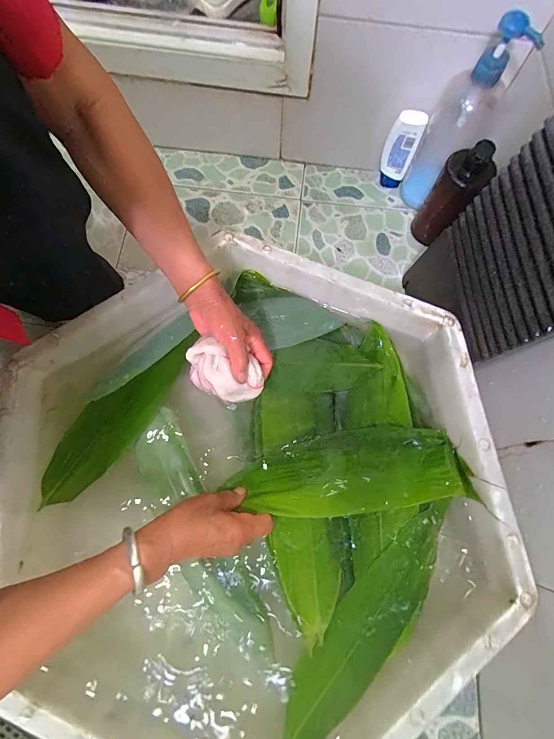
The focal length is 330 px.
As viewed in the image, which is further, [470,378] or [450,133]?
[450,133]

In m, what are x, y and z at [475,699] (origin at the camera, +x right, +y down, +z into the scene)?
(0.243, 0.404, 0.409)

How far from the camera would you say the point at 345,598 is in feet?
1.216

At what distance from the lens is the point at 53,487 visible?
15.38 inches

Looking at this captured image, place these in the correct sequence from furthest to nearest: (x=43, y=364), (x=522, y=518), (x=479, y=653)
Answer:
1. (x=43, y=364)
2. (x=522, y=518)
3. (x=479, y=653)

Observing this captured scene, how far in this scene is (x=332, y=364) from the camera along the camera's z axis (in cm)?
44.8

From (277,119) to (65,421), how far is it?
0.597 m

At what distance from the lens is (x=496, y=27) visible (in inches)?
16.42

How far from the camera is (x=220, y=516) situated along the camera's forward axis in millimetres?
337

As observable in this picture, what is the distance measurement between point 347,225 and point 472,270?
269 millimetres

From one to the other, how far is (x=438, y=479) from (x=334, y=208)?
19.37 inches

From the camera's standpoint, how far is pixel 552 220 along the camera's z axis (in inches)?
12.10

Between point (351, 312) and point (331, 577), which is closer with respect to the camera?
point (331, 577)

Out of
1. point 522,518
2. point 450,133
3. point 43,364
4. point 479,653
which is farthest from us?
point 450,133

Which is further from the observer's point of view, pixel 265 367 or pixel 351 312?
pixel 351 312

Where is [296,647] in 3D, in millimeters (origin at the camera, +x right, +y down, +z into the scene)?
(21, 297, 357)

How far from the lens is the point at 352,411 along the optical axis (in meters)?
0.437

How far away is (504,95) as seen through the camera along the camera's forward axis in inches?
18.58

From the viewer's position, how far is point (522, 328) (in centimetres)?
34.2

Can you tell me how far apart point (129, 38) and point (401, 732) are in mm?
947

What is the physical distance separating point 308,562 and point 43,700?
0.278 metres

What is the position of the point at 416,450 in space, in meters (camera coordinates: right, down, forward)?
(0.174, 0.100, 0.417)

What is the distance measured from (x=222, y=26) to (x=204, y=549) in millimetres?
720
